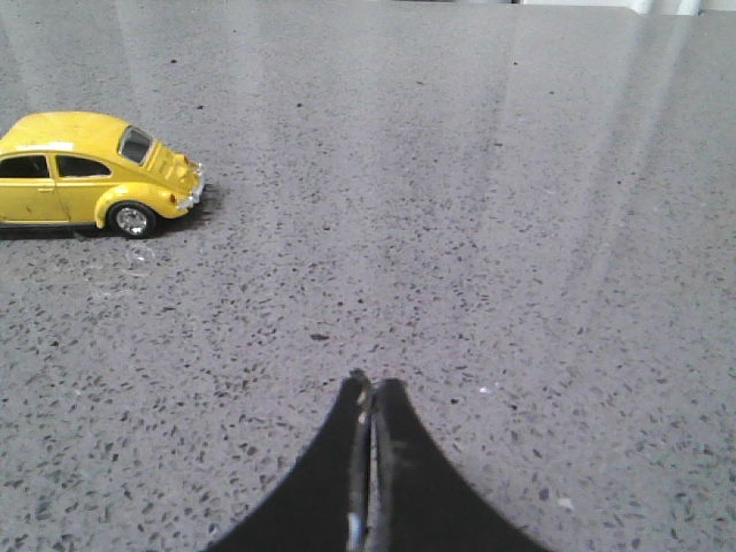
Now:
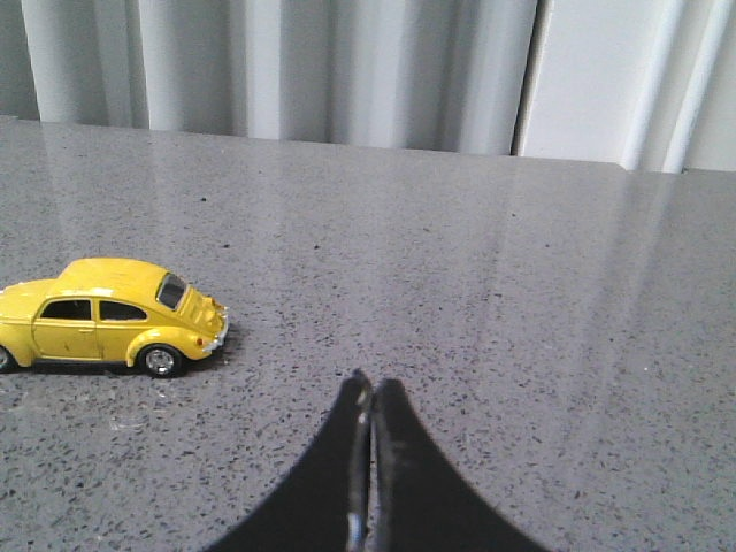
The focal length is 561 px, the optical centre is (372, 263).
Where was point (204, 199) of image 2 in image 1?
[174, 61]
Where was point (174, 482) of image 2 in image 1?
[155, 337]
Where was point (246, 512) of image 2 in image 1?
[233, 363]
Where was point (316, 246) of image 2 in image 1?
[299, 104]
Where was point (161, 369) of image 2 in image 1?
[135, 230]
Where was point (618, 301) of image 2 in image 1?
[627, 145]
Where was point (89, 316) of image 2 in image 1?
[46, 174]
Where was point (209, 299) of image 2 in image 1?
[181, 156]
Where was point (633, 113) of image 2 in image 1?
out of view
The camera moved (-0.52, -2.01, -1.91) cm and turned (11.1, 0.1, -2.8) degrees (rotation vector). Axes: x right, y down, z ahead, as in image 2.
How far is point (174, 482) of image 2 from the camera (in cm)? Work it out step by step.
Match in image 1: (155, 337)
Lens distortion: small
With the camera's turn undone = (155, 337) rotated by (-11.1, -0.1, 2.8) degrees = (138, 441)
Parallax in y = 441 − 482 = -41 px
Pixels from centre = 441 − 263 = 178 px
Depth = (focal length × move down − pixels from centre × move ahead) / parallax = (561 × (-2.01) − 178 × (-1.91)) / (-41) = (-1127.61 − (-339.98)) / (-41) = -787.63 / (-41) = 19.2 cm
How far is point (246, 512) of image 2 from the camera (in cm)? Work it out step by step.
Match in image 1: (233, 363)
Lens distortion: small
With the camera's turn undone = (233, 363) rotated by (-11.1, -0.1, 2.8) degrees = (217, 473)
Parallax in y = 473 − 512 = -39 px
Pixels from centre = 473 − 263 = 210 px
Depth = (focal length × move down − pixels from centre × move ahead) / parallax = (561 × (-2.01) − 210 × (-1.91)) / (-39) = (-1127.61 − (-401.1)) / (-39) = -726.51 / (-39) = 18.6 cm
